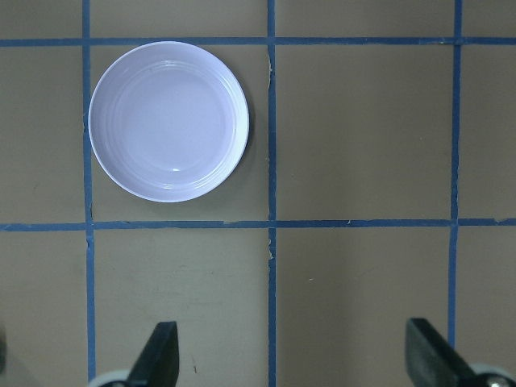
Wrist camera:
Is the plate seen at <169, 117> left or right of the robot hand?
left
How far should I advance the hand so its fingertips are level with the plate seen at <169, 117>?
0.348 m
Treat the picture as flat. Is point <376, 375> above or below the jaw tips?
below
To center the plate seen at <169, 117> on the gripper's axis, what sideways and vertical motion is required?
0.134 m to the left, then 0.121 m up
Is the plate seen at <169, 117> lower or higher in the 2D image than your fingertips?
higher
